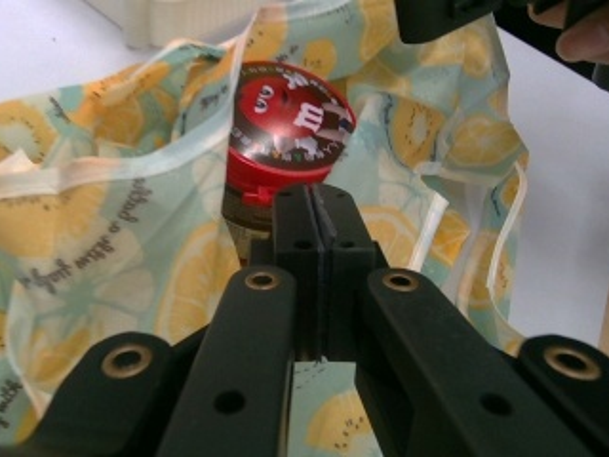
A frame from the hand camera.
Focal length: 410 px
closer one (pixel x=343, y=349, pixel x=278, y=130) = pixel x=343, y=349
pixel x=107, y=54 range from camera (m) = 0.259
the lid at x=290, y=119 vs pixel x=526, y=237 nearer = lid at x=290, y=119
